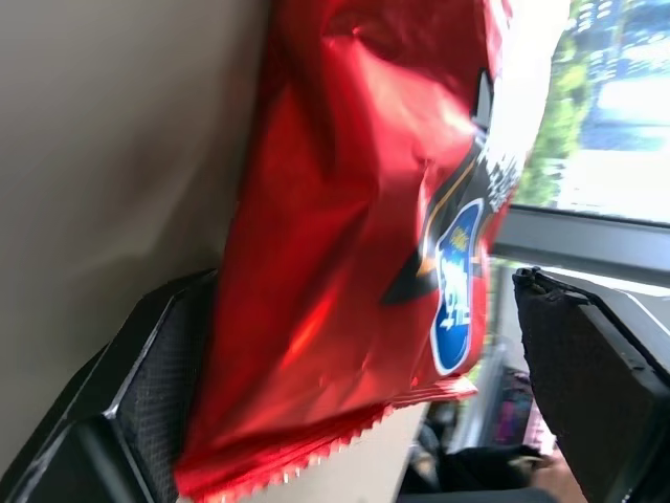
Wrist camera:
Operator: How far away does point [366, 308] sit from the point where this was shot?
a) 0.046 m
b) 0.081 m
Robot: b
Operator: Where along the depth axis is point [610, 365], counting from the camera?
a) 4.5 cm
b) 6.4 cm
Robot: b
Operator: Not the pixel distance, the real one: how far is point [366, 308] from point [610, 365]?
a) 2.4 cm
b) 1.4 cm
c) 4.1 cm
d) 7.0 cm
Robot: c
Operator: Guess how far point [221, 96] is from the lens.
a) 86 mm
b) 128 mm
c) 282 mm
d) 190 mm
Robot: a
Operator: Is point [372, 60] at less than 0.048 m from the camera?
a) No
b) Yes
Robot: a
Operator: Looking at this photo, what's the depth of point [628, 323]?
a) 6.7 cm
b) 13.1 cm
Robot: a
